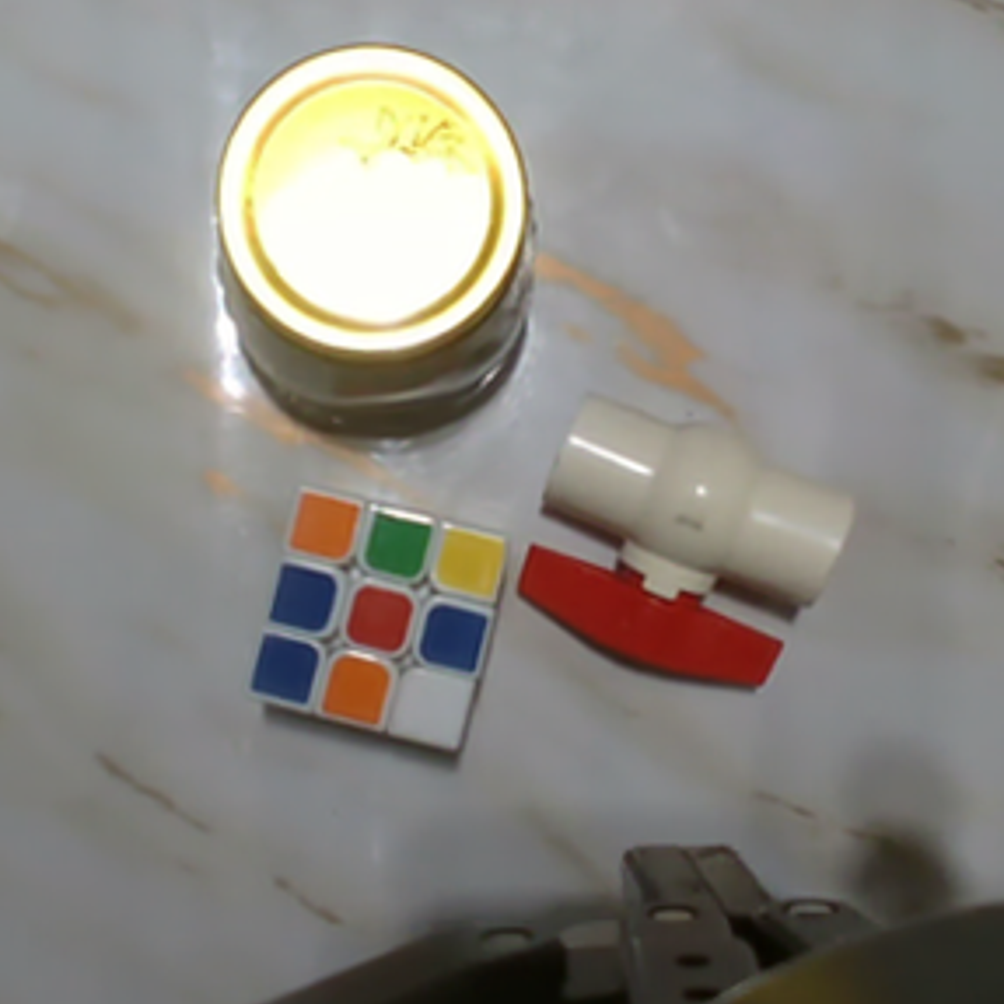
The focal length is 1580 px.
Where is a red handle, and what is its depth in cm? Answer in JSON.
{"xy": [652, 620], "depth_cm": 42.6}
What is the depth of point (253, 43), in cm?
44.7
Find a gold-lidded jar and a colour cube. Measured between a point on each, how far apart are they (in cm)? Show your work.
Gold-lidded jar: at (372, 201), depth ≈ 35.8 cm
Colour cube: at (376, 617), depth ≈ 38.6 cm
Difference across the image ≈ 9.6 cm
Depth difference = 38.6 - 35.8 = 2.8 cm
Straight-line distance = √(difference across the image² + depth difference²) = √(9.6² + 2.8²) = 10.0 cm
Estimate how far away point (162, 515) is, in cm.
44.2
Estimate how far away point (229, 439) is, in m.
0.443
